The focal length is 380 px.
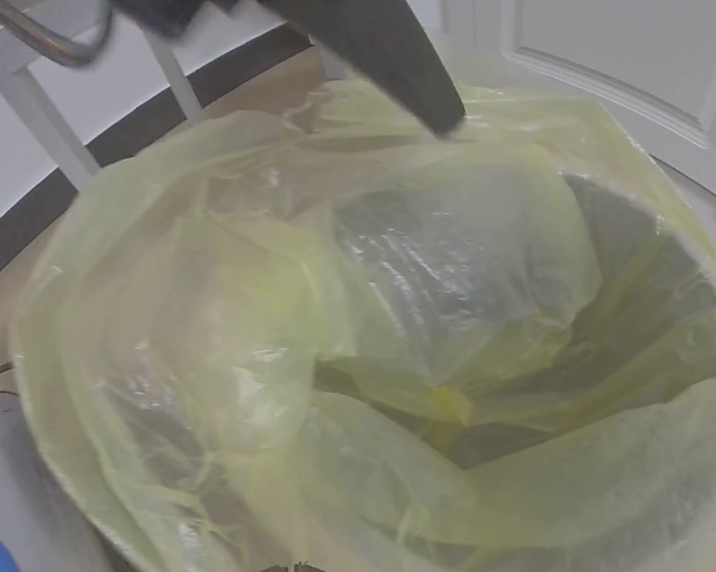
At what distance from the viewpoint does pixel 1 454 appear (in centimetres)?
14.2

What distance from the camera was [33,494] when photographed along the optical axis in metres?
0.131

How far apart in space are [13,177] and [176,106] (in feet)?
1.327

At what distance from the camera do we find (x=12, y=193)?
63.2cm

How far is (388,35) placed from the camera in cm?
9.2

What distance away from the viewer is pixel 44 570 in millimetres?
102

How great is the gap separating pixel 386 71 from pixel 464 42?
59.8 cm

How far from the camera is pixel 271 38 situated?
93.2 centimetres

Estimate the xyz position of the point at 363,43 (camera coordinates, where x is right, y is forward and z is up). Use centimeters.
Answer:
(0.3, 9.0, 5.9)

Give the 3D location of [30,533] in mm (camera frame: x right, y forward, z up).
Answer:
(-152, 113, -111)

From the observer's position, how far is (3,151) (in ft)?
1.918

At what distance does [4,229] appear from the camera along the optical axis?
2.091 ft

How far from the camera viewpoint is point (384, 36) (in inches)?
3.59

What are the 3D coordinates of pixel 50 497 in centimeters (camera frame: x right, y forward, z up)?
(-15.6, 13.6, -10.3)
